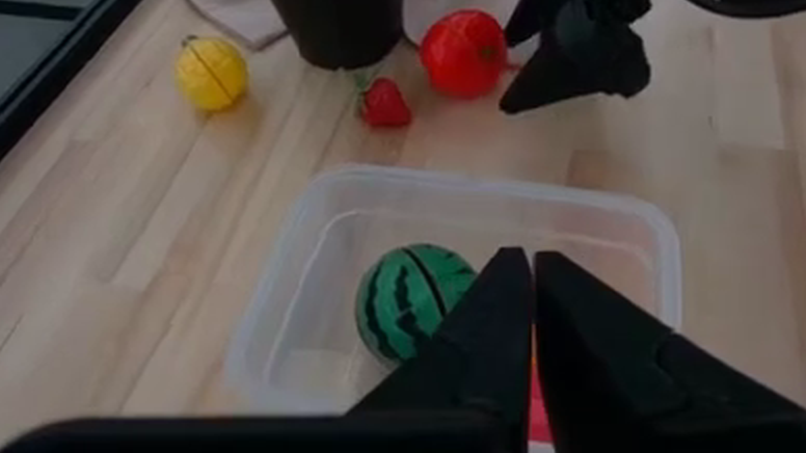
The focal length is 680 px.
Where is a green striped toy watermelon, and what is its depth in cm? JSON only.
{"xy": [416, 281], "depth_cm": 31.1}
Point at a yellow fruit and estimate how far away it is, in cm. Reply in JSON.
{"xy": [208, 65], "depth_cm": 45.9}
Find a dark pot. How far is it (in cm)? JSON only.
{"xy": [337, 1], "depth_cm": 44.6}
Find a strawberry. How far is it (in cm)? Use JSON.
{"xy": [385, 111], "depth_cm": 45.1}
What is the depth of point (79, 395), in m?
0.343
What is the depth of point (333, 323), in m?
0.365
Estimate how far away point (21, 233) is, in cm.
41.5
